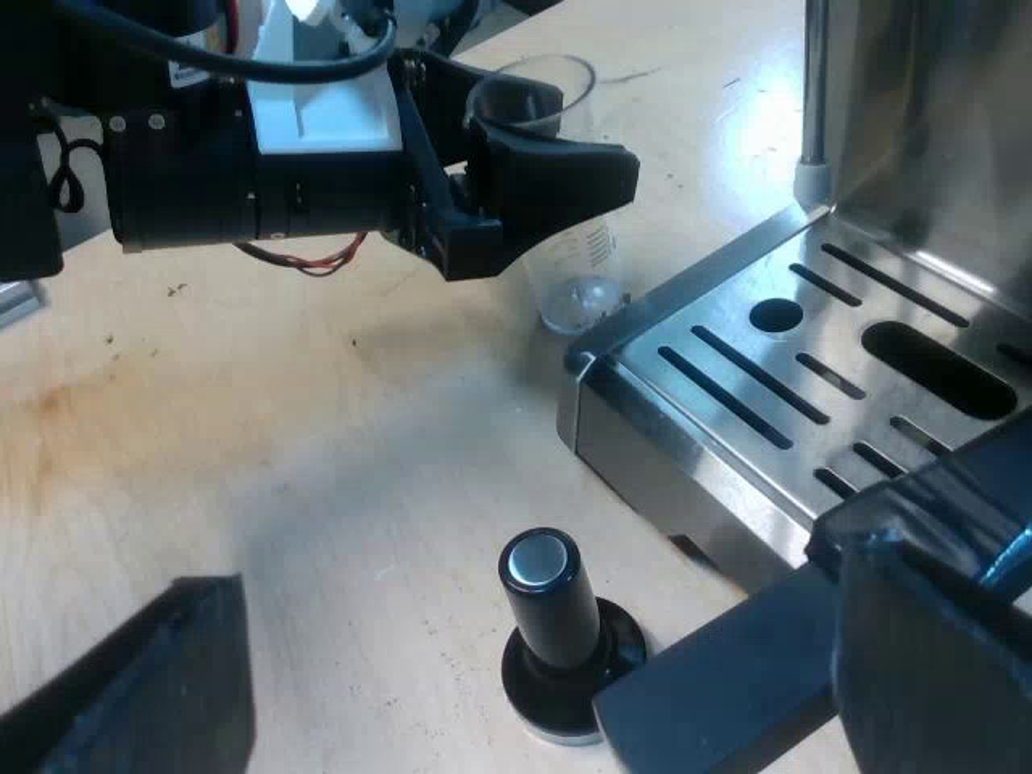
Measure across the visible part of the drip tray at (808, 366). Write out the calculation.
Actual size ≈ 13.8 cm
Edge pixels: (624, 497), (943, 275)
Size in pixels = √((943 − 624)² + (497 − 275)²) = 389 px
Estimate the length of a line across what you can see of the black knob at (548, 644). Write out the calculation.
Actual size ≈ 4.4 cm
Edge pixels: (503, 679), (607, 600)
Size in pixels = √((607 − 503)² + (679 − 600)²) = 131 px
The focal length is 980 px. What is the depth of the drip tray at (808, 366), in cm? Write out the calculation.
Distance from the camera = focal length × actual size / size in pixels = 980 × 13.8 / 389 = 34.8 cm
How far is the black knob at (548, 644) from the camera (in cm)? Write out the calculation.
Distance from the camera = focal length × actual size / size in pixels = 980 × 4.4 / 131 = 32.9 cm
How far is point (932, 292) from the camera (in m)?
0.35
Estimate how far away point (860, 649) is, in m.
0.10
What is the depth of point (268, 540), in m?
0.41
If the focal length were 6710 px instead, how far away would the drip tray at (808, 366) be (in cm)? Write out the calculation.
Distance from the camera = focal length × actual size / size in pixels = 6710 × 13.8 / 389 = 238.0 cm
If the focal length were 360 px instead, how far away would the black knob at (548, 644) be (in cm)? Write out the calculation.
Distance from the camera = focal length × actual size / size in pixels = 360 × 4.4 / 131 = 12.1 cm
